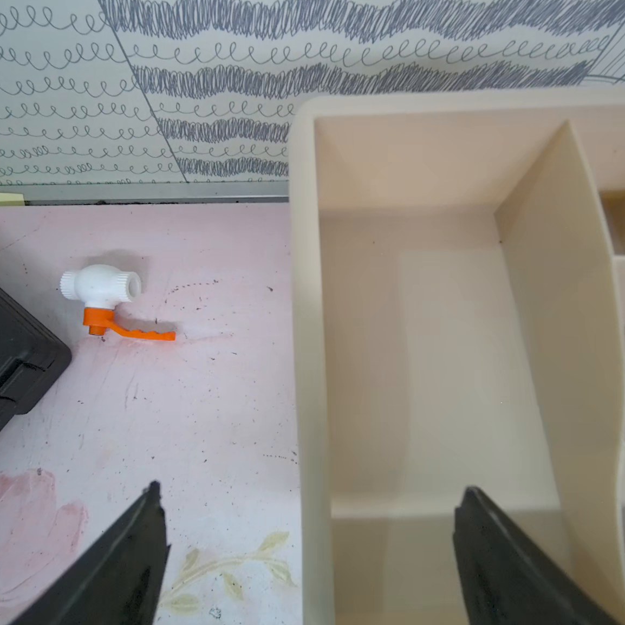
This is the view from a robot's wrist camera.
**Question:** Are my fingertips within 80 centimetres of the orange handle?
**Answer:** Yes.

**Question:** How far do the arm's fingertips sit from the white valve? Give it in cm.
**Answer:** 34.9 centimetres.

